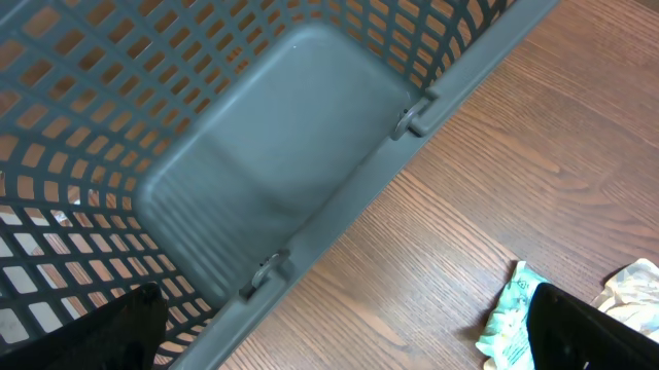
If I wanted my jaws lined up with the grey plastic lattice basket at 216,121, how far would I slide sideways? 155 millimetres left
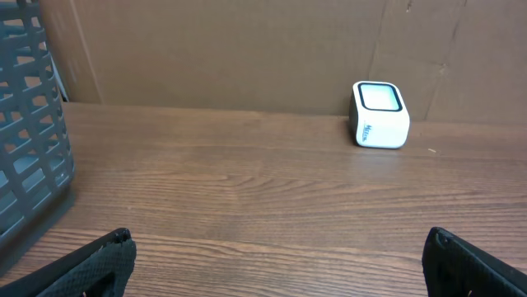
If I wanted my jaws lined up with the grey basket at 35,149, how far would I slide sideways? 231 millimetres left
